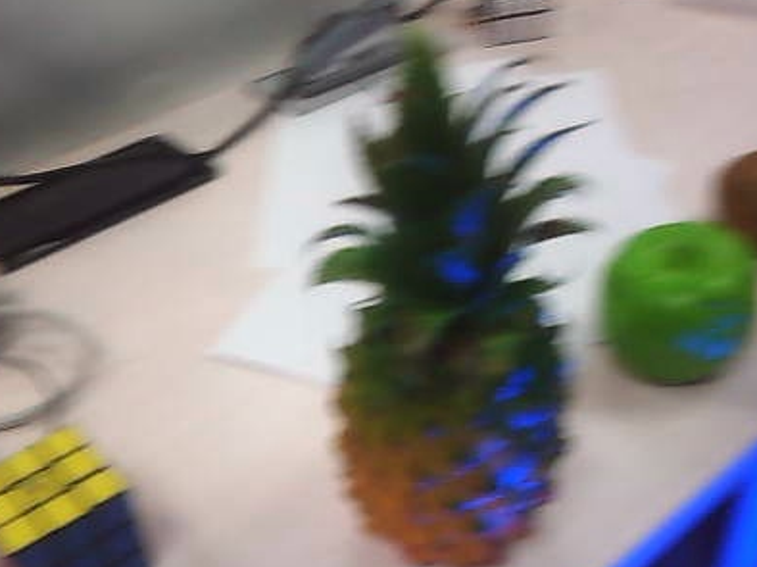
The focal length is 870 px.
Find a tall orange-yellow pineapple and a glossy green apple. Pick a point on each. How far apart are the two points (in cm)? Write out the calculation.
Tall orange-yellow pineapple: pixel (454, 389), depth ≈ 32.3 cm
Glossy green apple: pixel (679, 279), depth ≈ 42.9 cm
Difference in the image plane ≈ 13.9 cm
Depth difference = 42.9 − 32.3 = 10.6 cm
Distance = √(difference in the image plane² + depth difference²) = √(13.9² + 10.6²) = 17.5 cm
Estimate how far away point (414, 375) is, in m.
0.327
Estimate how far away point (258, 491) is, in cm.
44.7
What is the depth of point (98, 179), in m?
0.722
